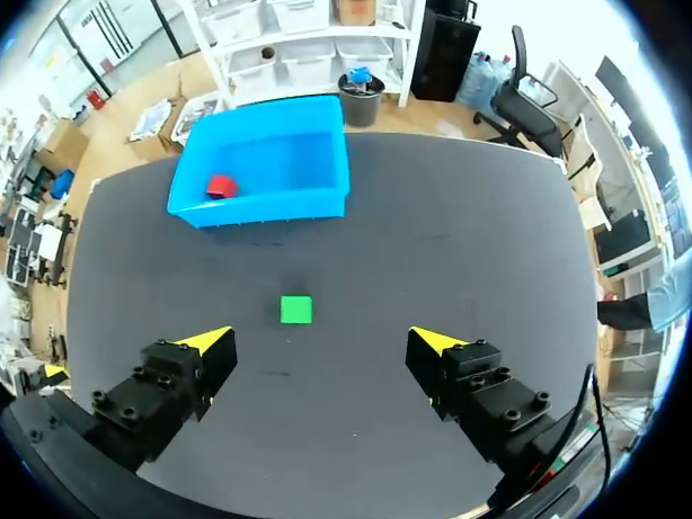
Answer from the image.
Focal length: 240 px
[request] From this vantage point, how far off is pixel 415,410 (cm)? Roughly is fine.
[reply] It's roughly 24 centimetres from the lens.
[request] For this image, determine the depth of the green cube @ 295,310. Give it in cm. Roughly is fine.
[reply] Estimated at 24 centimetres.
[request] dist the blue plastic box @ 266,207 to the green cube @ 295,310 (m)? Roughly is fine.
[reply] approx 0.12 metres
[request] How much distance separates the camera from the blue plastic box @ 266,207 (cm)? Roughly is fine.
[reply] Its depth is about 26 centimetres.
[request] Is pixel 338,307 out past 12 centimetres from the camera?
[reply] Yes.
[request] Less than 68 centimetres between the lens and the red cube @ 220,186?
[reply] Yes.
